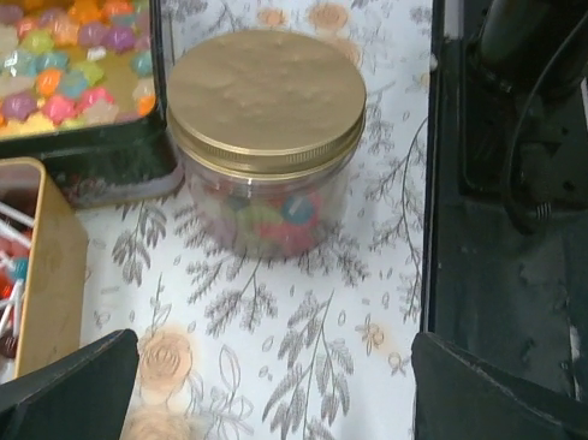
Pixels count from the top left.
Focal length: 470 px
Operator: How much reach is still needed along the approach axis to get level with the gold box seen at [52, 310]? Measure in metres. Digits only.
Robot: 0.035
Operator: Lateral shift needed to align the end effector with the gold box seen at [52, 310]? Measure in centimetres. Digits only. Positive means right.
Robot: -9.3
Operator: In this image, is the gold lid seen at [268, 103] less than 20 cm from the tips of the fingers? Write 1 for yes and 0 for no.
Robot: 1
